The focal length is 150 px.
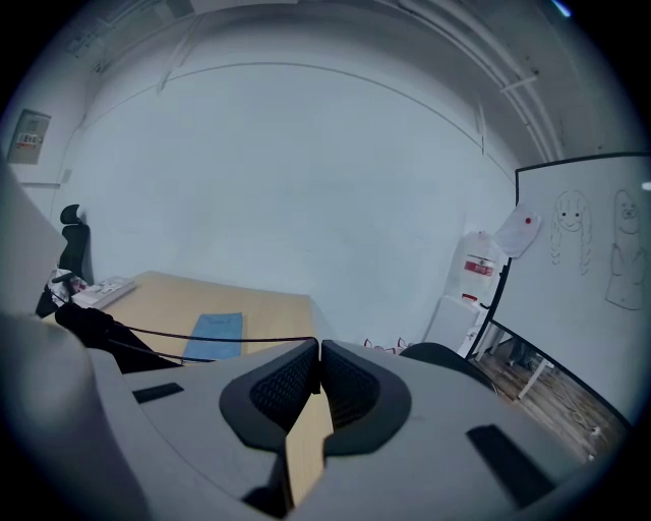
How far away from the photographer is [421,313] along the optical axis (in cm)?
92.6

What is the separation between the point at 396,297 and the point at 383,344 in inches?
13.95

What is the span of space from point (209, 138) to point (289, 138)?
0.42 m

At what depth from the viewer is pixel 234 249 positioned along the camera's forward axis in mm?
677

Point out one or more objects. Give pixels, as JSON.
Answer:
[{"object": "cord", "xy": [204, 339]}, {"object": "whiteboard", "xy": [594, 254]}, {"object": "bag", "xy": [86, 324]}]

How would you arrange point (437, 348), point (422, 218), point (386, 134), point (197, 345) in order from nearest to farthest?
point (197, 345), point (437, 348), point (386, 134), point (422, 218)

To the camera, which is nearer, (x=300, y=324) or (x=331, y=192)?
(x=300, y=324)

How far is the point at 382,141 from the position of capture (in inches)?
25.74

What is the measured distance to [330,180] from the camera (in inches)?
26.51

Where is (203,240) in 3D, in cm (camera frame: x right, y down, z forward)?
(-58.8, -10.6, 64.3)

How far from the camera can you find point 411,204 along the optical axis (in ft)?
2.47

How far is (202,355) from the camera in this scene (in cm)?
28.1

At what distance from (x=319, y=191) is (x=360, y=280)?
1.624 feet

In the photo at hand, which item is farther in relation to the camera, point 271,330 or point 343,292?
point 343,292

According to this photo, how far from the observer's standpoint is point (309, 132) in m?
0.60

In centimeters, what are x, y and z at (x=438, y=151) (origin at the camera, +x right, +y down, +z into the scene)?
(72.7, -69.6, 69.5)

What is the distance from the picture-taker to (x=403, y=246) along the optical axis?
79.9 cm

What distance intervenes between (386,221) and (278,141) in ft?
2.18
